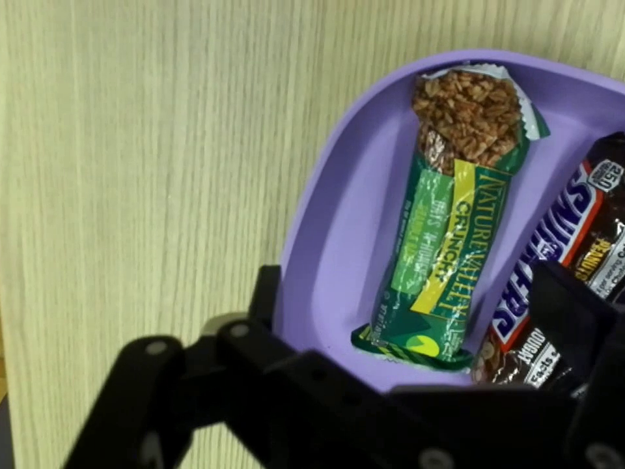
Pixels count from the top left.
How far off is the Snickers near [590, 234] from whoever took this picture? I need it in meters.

Approx. 0.185 m.

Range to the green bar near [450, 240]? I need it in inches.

Approx. 7.5 in.

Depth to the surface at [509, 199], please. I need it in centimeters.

Approx. 20.9 cm.

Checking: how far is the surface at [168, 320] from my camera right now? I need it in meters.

Approx. 0.258 m.

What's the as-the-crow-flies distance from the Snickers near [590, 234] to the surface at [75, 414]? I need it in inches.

Approx. 11.5 in.

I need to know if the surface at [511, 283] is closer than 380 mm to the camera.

Yes.

